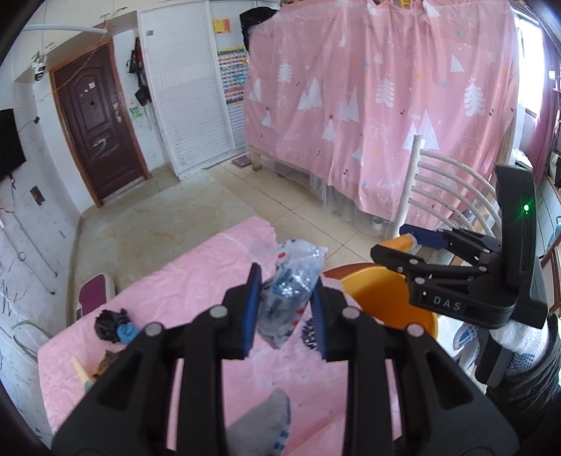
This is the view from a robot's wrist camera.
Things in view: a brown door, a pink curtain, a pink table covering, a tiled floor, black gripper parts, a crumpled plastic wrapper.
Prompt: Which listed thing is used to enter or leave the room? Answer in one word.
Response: Door

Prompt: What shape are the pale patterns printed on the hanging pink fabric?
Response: Many of them are shaped like triangles or pointed trees.

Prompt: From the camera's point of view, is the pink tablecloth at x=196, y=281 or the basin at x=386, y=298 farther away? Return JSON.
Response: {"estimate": "basin"}

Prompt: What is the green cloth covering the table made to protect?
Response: The table's cloth is pink, not green.

